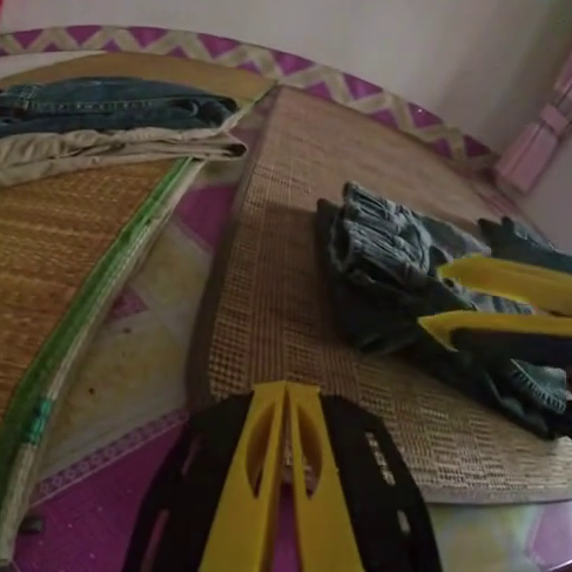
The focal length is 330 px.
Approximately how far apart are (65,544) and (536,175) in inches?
96.57

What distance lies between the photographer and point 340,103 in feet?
5.97

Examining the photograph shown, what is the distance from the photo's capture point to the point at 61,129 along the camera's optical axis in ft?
1.28

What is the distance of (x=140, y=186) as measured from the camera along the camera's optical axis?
0.42m

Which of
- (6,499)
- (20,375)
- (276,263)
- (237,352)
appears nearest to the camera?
(6,499)

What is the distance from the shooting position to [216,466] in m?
0.08

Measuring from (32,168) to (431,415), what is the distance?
57.1 cm

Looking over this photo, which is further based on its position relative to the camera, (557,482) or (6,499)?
(557,482)

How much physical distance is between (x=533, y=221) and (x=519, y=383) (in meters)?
1.87

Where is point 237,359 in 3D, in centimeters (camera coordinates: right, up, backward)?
(-4.0, -6.0, -26.9)

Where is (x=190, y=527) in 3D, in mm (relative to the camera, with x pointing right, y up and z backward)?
(-22, -52, -58)

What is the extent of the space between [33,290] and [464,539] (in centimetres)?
44.3

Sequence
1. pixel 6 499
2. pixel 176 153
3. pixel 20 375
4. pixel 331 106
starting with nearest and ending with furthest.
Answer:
pixel 6 499 → pixel 20 375 → pixel 176 153 → pixel 331 106

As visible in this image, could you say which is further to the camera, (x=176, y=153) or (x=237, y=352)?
(x=176, y=153)

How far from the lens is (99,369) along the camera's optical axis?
0.23 m

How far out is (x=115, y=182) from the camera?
41.6 centimetres

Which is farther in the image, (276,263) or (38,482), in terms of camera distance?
(276,263)

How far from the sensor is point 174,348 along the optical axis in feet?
0.90

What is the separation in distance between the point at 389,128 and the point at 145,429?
197.5cm

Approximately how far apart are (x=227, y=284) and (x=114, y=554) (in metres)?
0.26

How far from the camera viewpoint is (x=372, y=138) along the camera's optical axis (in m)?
1.30

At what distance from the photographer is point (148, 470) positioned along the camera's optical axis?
0.614ft

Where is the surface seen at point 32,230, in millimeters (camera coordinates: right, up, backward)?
(-267, 77, -301)
